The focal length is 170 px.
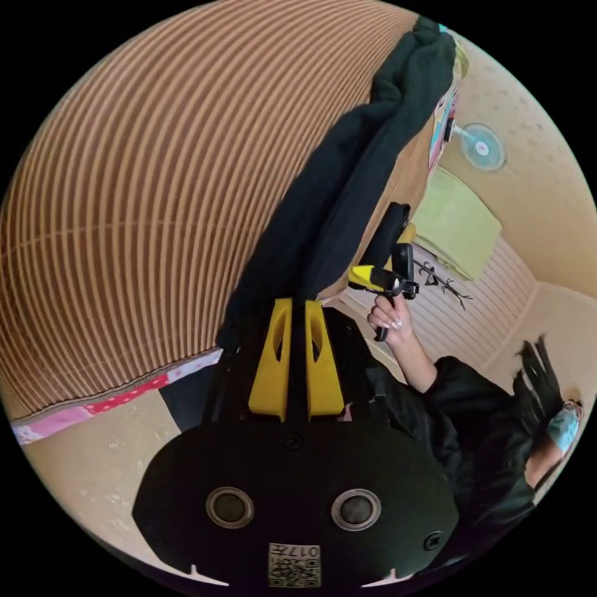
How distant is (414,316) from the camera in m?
2.485

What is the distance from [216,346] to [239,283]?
4.29 inches

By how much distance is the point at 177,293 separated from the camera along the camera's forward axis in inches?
5.68

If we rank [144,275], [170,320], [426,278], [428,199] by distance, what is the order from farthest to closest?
1. [426,278]
2. [428,199]
3. [170,320]
4. [144,275]

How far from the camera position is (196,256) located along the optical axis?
14.1cm

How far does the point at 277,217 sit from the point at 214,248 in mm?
75

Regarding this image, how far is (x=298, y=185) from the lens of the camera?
0.170 metres

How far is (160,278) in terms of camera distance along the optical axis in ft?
0.397

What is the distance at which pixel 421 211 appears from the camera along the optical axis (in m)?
1.739

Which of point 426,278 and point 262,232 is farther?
point 426,278

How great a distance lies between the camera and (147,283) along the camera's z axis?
111mm

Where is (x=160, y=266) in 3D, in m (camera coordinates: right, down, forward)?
(-0.115, -0.031, 0.115)

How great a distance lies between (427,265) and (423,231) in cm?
65.0

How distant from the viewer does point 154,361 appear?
15.5 cm

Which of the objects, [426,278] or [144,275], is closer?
[144,275]

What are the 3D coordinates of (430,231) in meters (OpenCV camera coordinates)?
(1.701, -0.954, 1.794)

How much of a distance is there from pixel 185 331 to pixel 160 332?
3.3 centimetres
